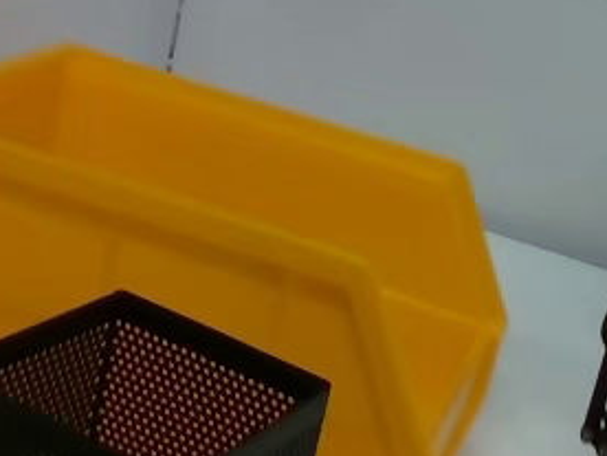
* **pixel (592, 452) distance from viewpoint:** 0.588 meters.
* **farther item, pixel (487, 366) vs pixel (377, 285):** Pixel (487, 366).
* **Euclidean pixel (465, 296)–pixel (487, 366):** 0.029 meters.
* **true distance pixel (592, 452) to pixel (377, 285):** 0.217 meters.
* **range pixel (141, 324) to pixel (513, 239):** 0.519 meters.
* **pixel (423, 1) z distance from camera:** 0.842 meters.
